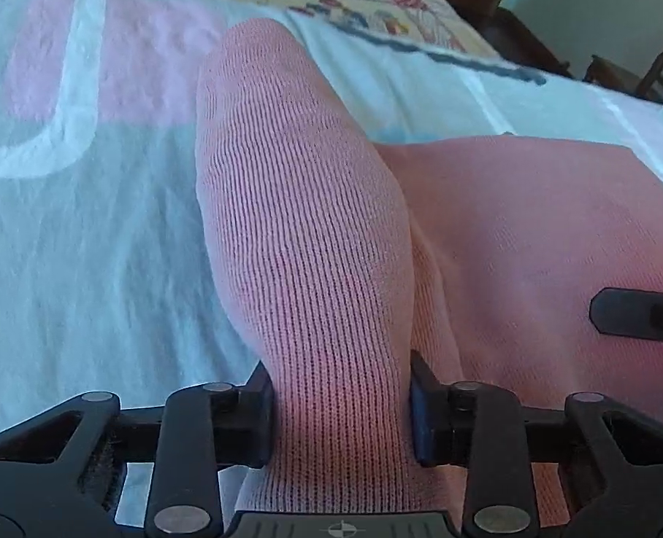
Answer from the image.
viewer distance to pixel (x=163, y=478):
0.07 m
viewer distance to pixel (x=285, y=4):
1.16 m
viewer distance to pixel (x=168, y=73):
0.33 m
viewer distance to pixel (x=334, y=317):
0.13 m
viewer distance to pixel (x=382, y=111):
0.38 m
